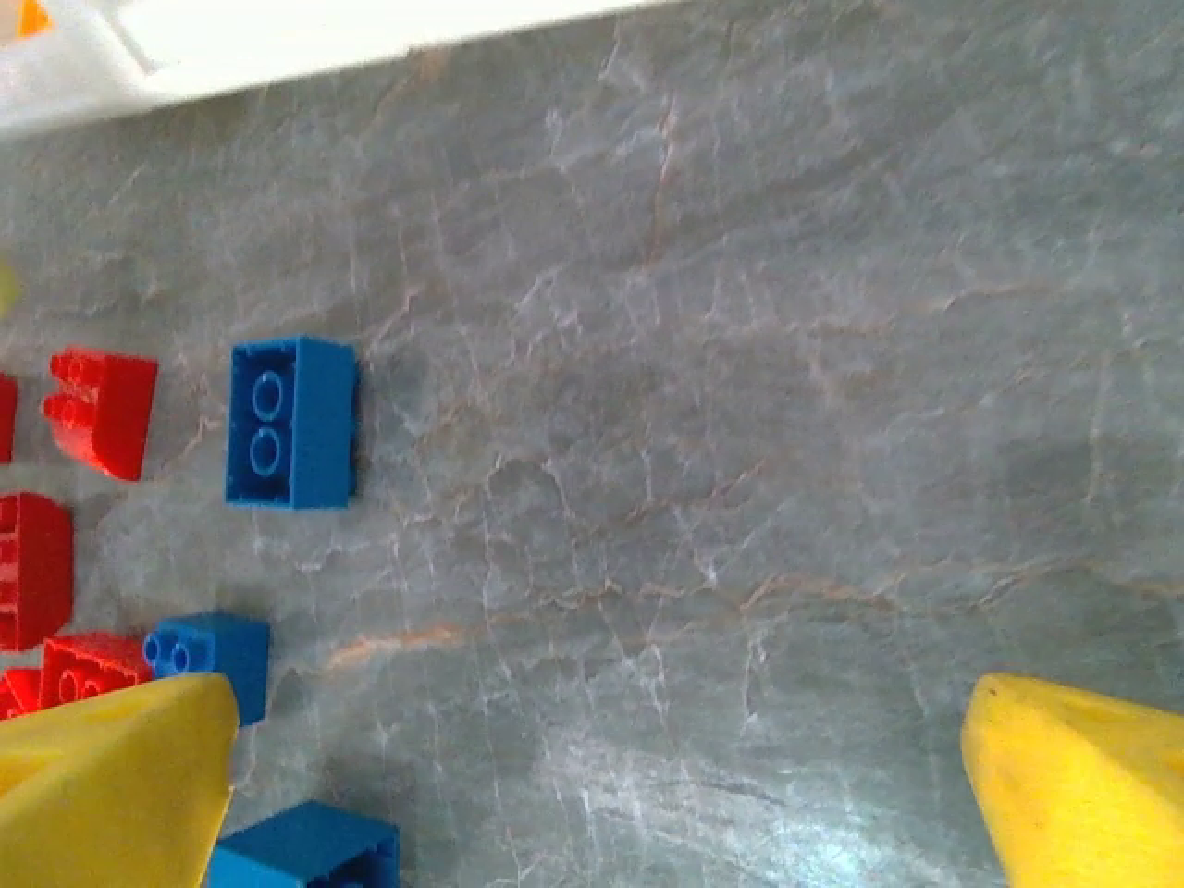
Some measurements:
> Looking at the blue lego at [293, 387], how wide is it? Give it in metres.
Roughly 0.037 metres
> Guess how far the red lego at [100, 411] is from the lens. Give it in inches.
Roughly 10.3 inches
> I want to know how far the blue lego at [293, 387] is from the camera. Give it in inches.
Roughly 8.1 inches
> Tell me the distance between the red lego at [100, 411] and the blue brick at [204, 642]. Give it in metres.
Roughly 0.103 metres
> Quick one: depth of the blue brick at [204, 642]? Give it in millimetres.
Roughly 219 millimetres
